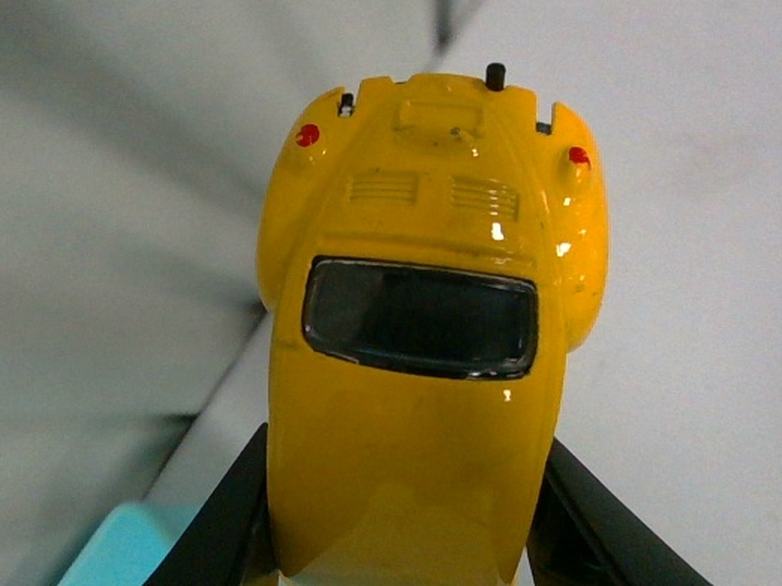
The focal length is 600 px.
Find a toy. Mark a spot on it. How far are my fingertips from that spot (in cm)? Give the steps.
Where the fingertips would meet: at (387, 428), depth ≈ 10.2 cm
Toy: at (433, 233), depth ≈ 7.2 cm
Ahead = object depth − fingertip depth = 7.2 − 10.2 = -3.0 cm
Right of the fingertips ≈ 0.3 cm
Down from the fingertips ≈ -3.0 cm
Total distance = √(ahead² + right² + down²) = √((-3.0)² + 0.3² + (-3.0)²) = 4.3 cm
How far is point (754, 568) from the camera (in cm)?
25.7
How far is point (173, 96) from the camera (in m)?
0.195
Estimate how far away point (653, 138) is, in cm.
30.5
